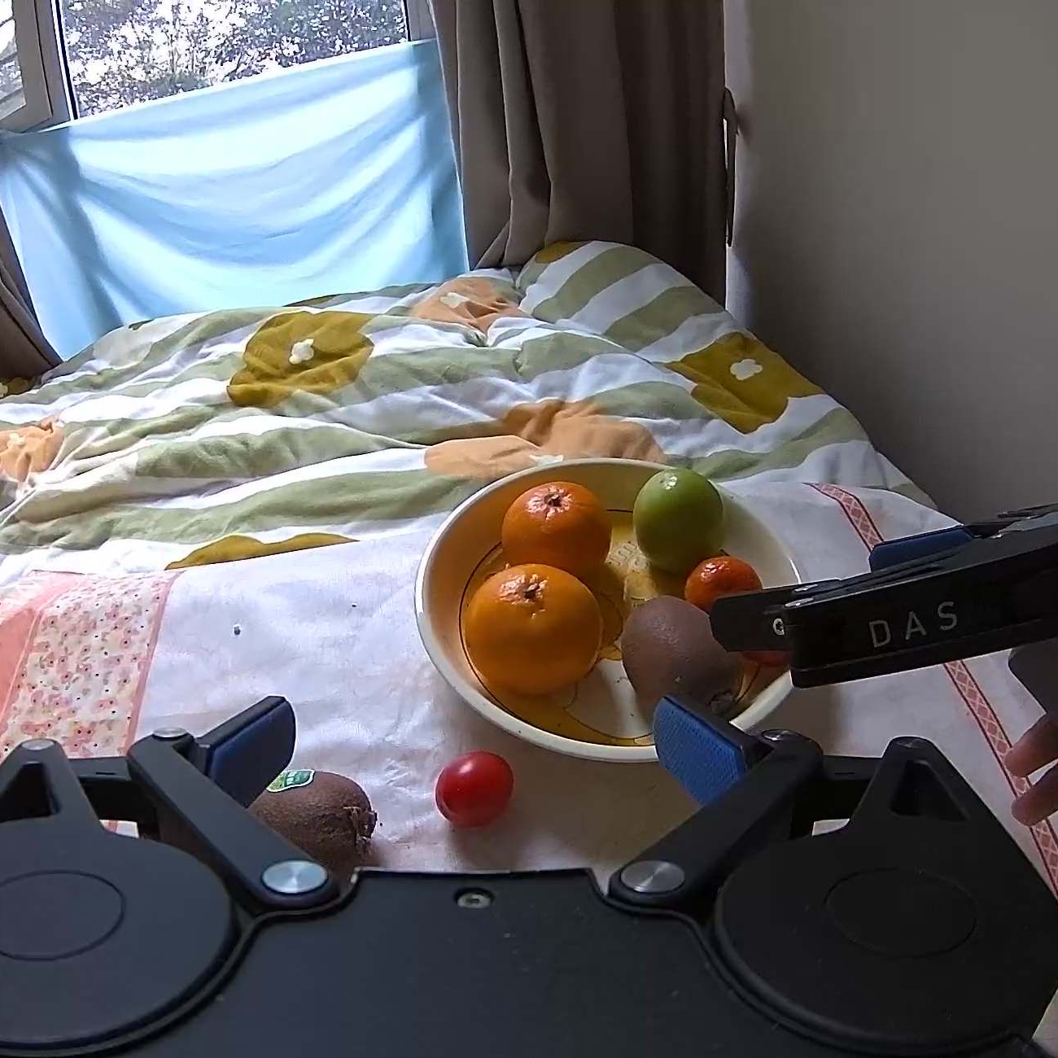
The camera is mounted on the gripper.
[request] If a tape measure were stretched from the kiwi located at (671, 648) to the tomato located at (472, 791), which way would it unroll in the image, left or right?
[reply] left
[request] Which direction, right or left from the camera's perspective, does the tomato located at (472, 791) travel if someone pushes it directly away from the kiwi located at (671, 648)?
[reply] left
